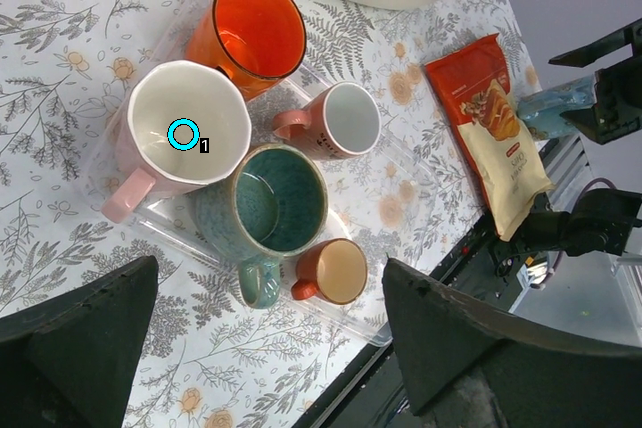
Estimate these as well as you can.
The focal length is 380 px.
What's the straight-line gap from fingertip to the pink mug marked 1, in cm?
Roughly 21.9 centimeters.
